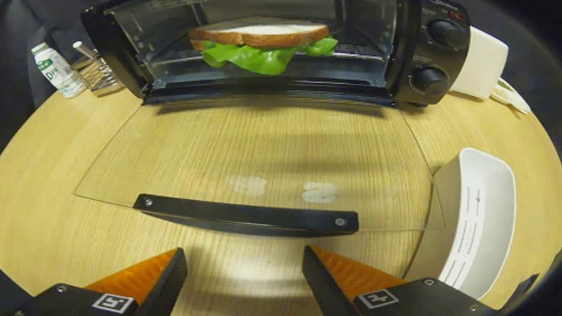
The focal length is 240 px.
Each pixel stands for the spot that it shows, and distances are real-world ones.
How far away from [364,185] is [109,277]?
20.0 centimetres

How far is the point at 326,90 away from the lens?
0.245 meters

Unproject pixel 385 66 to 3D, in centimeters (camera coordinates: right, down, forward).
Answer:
(11.5, -11.3, 22.4)

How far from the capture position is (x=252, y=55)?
0.198 meters

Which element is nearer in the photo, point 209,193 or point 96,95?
point 209,193

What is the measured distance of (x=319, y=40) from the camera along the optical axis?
20.8 centimetres

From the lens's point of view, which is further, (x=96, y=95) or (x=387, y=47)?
(x=96, y=95)

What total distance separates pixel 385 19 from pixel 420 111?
0.432ft

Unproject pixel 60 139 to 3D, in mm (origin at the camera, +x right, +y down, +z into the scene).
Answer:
(-385, -48, 288)

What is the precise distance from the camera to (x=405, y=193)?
0.188 metres

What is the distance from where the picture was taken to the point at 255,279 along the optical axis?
0.152 metres

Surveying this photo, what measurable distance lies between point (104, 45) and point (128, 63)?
0.043 metres

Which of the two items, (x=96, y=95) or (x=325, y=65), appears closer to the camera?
(x=325, y=65)

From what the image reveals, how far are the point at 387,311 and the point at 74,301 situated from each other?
123mm

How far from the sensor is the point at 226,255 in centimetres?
16.5

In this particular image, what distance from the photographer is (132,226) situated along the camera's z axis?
183 mm

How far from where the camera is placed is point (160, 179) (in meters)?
0.214
